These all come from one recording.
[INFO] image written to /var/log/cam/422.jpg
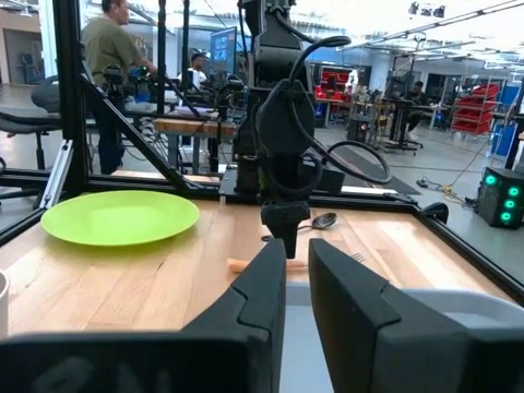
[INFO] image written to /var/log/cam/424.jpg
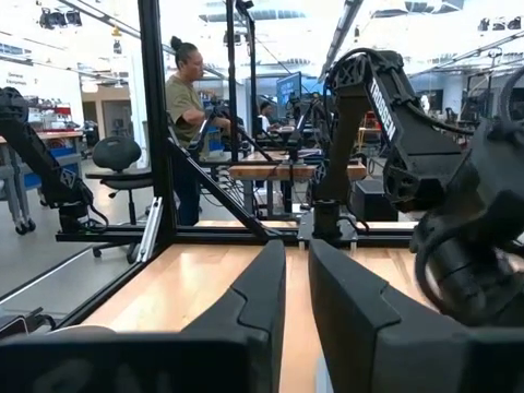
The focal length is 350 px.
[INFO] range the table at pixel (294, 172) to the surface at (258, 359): 2.012 m
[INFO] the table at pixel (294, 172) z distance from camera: 2.031 m
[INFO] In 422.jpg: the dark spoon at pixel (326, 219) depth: 0.684 m
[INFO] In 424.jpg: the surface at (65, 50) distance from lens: 5.305 m
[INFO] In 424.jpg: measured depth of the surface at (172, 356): 0.033 m
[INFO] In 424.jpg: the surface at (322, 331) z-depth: 0.091 m
